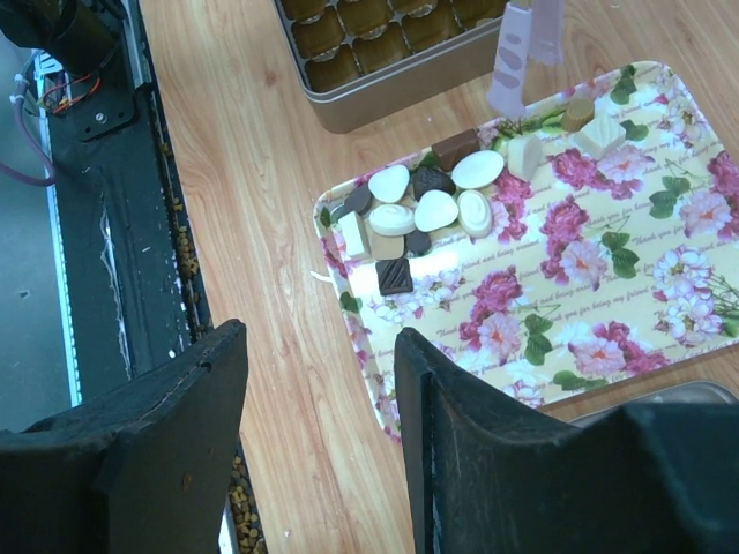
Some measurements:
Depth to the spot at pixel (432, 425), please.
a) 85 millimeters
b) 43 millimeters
a)
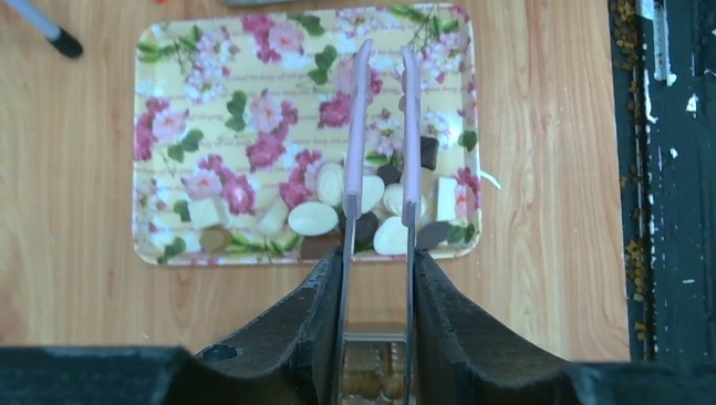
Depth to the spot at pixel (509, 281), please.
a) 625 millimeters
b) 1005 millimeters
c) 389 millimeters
c)
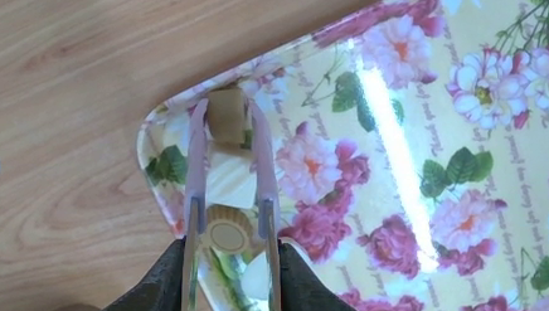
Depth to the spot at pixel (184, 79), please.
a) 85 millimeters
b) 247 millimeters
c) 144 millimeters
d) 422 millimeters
b)
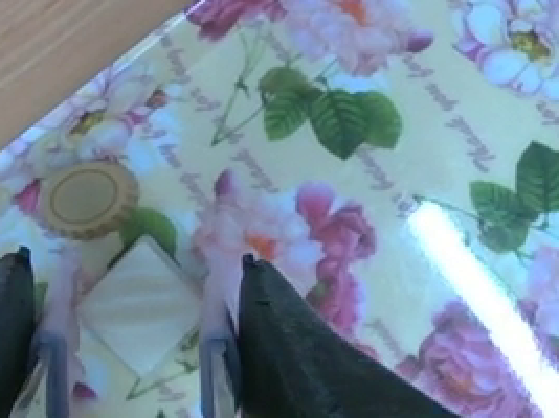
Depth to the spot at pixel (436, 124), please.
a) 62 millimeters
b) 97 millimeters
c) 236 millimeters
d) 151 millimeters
c)
